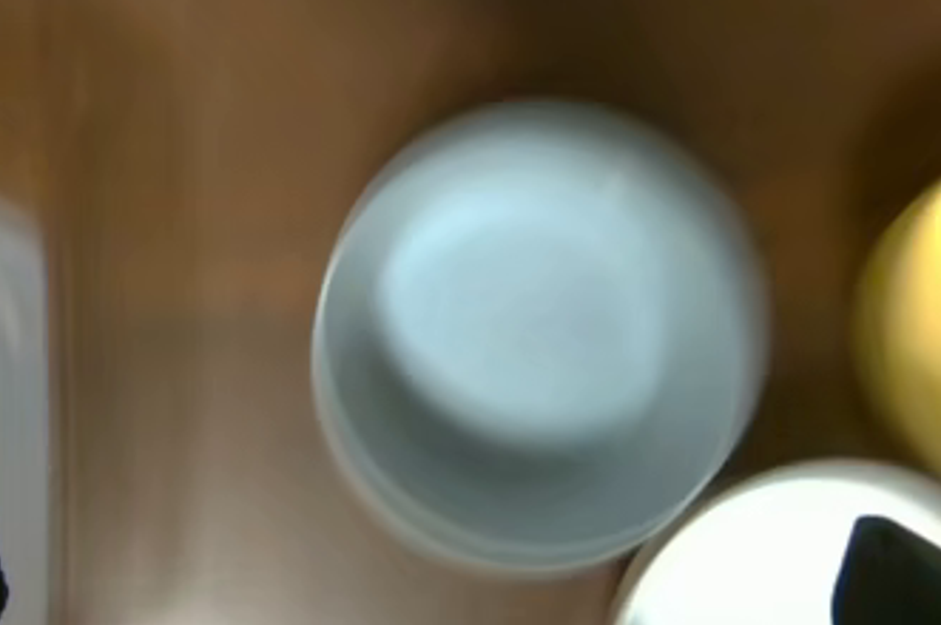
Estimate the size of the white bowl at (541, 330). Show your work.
Physical span ≈ 12.2 cm
Opposite edges: (375, 181), (693, 498)
Span in the image = √((693 - 375)² + (498 - 181)²) = 449 px
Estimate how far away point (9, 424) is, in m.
0.29
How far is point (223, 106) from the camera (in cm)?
30.2
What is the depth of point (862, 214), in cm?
30.3
